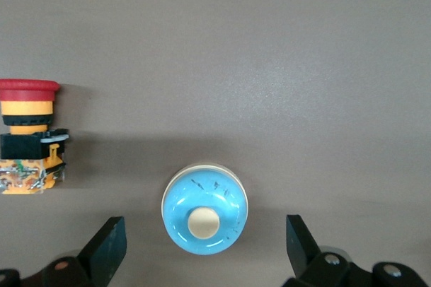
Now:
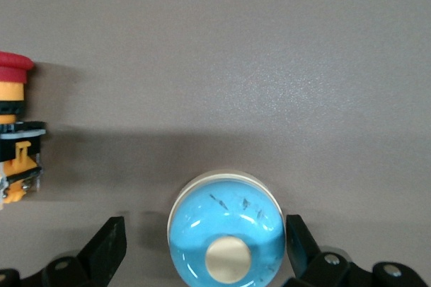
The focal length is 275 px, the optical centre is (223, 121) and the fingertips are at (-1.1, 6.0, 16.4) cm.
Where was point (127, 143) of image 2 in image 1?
[129, 144]
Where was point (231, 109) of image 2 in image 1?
[209, 117]
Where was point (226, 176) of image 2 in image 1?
[204, 166]
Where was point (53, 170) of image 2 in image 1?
[74, 165]
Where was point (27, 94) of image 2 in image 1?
[54, 108]
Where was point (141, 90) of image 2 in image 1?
[140, 103]
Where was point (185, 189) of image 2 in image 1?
[175, 176]
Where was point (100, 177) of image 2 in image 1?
[110, 169]
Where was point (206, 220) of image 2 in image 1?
[188, 198]
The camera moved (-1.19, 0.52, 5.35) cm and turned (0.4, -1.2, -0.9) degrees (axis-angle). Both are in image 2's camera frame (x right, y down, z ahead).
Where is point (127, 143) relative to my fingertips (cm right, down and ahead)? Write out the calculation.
Match in image 1: (129, 144)
Lens distortion: small
Without the rotation = (129, 144) rotated by (-0.4, 1.2, 0.9) degrees = (135, 144)
Parallax in x = 135 - 127 = 8 px, too small to triangulate
Estimated depth ≈ 15.7 cm
Right of the camera = (x - centre x) * depth / focal length = (127 - 223) * 15.7 / 275 = -5.5 cm
Down from the camera = (y - centre y) * depth / focal length = (143 - 121) * 15.7 / 275 = 1.3 cm
Offset = (right, down, depth) - fingertips = (-5.5, 1.3, 15.7) - (-1.1, 6.0, 16.4) = (-4.4, -4.7, -0.7) cm
Between the fingers? no
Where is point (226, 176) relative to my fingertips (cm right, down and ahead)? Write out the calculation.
Match in image 1: (204, 166)
Lens distortion: small
Without the rotation = (204, 166) rotated by (-0.4, 1.2, 0.9) degrees = (209, 168)
Parallax in x = 209 - 226 = -17 px
Pixels from centre = 209 - 223 = -14 px
Depth = (focal length * move right - pixels from centre * move ahead) / parallax = (275 * (-1.19) - (-14) * 5.35) / (-17) = (-327.25 - (-74.9)) / (-17) = -252.35 / (-17) = 14.8 cm
Right of the camera = (x - centre x) * depth / focal length = (226 - 223) * 14.8 / 275 = 0.2 cm
Down from the camera = (y - centre y) * depth / focal length = (176 - 121) * 14.8 / 275 = 3.0 cm
Offset = (right, down, depth) - fingertips = (0.2, 3.0, 14.8) - (-1.1, 6.0, 16.4) = (1.3, -3.0, -1.6) cm
Between the fingers? no
